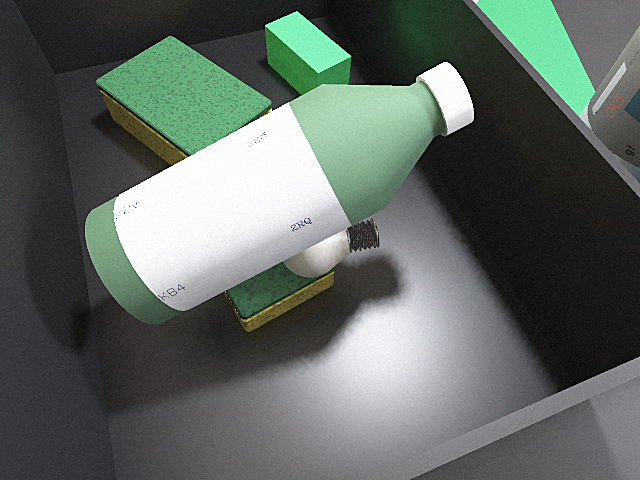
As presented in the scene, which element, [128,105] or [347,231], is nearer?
[347,231]

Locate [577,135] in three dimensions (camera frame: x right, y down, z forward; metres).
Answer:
(0.117, -0.047, 0.214)

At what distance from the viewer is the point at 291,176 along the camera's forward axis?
0.629 ft

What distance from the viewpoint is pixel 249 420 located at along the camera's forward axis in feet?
0.838

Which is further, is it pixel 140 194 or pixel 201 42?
pixel 201 42

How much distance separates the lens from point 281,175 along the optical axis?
0.629 ft

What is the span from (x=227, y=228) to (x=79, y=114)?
0.247 m

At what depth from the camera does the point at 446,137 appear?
1.050ft

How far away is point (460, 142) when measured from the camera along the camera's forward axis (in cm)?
30.6

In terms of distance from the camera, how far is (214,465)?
0.799 feet

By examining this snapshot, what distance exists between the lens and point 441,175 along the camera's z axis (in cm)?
34.2

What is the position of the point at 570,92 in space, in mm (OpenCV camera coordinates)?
(213, -125, 400)

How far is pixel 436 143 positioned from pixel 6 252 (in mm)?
265

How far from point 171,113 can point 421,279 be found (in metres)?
0.200

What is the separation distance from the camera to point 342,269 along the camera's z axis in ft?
0.998

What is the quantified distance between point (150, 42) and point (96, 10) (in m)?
0.047

